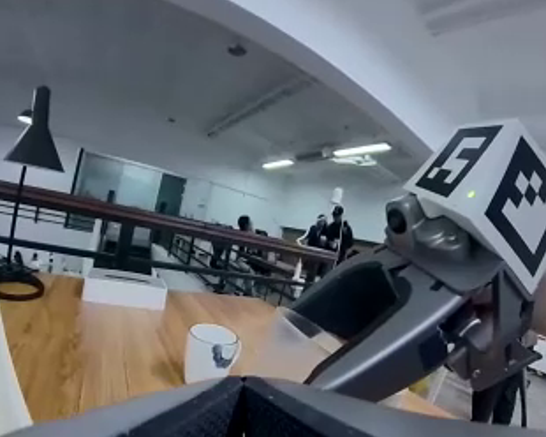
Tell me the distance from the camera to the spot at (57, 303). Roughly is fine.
roughly 0.5 m
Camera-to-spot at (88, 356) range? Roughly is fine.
roughly 0.3 m
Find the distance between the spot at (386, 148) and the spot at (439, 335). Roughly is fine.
roughly 4.7 m
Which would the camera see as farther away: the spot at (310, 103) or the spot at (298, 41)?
the spot at (310, 103)
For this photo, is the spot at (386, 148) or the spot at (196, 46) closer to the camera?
the spot at (196, 46)
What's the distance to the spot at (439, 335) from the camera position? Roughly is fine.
roughly 0.1 m
